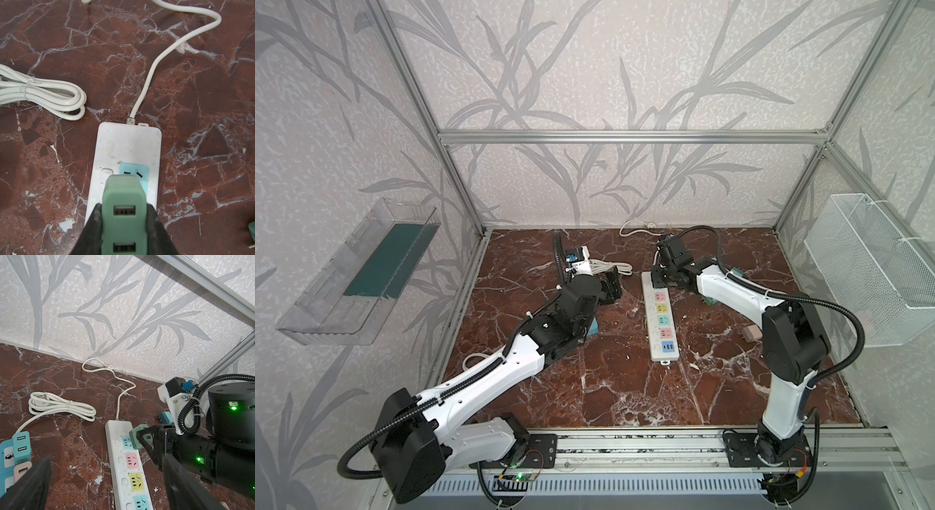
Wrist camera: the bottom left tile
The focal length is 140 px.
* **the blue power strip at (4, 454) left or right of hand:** Left.
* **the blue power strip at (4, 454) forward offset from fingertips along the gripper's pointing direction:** 0.12 m.
